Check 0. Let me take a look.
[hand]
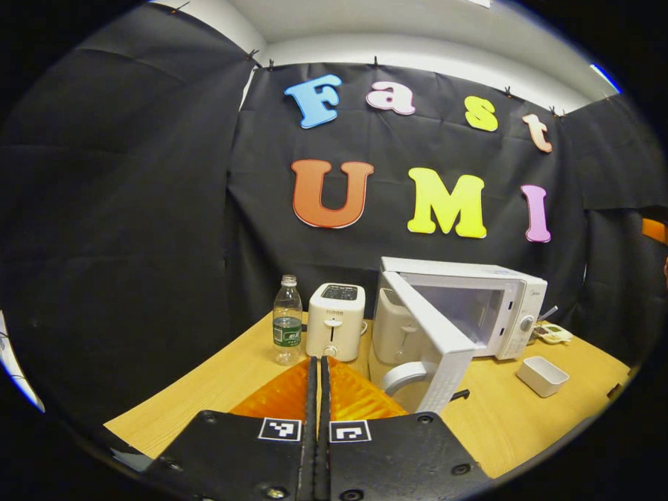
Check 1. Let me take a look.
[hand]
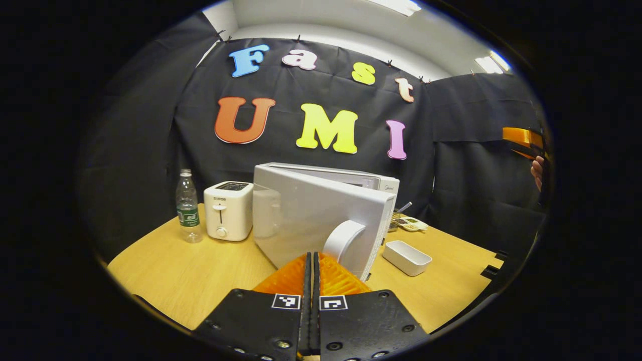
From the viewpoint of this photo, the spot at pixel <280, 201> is 23.9 cm away.
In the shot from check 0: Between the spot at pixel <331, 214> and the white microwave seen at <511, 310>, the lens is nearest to the white microwave seen at <511, 310>.
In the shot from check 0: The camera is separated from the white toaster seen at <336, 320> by 45.6 cm.
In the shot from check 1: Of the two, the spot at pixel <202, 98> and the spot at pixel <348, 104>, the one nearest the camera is the spot at pixel <202, 98>.
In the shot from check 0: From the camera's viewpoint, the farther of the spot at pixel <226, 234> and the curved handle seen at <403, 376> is the spot at pixel <226, 234>.
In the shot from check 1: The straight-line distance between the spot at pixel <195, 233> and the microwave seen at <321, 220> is 36.3 cm.
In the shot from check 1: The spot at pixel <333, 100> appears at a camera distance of 81.2 cm.
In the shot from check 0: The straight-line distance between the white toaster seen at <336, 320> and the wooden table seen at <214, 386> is 27.6 cm.
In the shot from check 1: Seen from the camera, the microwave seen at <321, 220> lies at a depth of 17.4 cm.
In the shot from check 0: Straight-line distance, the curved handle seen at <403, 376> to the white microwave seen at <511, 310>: 43.8 cm.
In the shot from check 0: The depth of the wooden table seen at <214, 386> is 29.9 cm.
